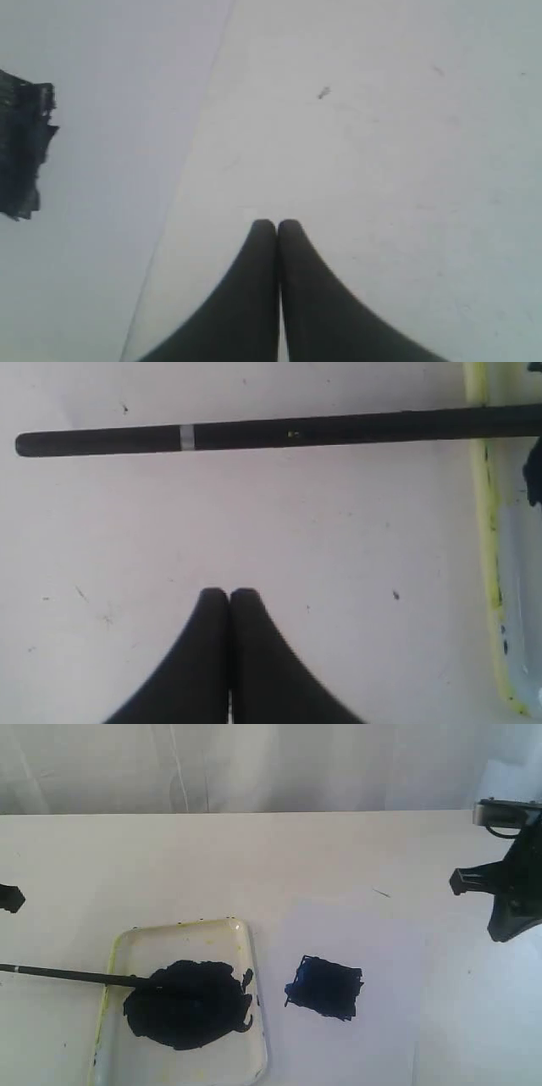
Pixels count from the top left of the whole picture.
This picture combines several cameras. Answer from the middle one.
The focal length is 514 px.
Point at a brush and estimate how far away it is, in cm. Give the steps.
Location: (286, 432)
Endpoints: (286, 419), (287, 447)
Size in pixels = √((287 − 286)² + (447 − 419)²) = 28 px
Actual size ≈ 1.0 cm
Distance from the camera = focal length × actual size / size in pixels = 514 × 1.0 / 28 = 18.4 cm
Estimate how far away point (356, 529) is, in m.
0.228
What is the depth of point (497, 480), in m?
0.221
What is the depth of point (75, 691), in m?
0.239
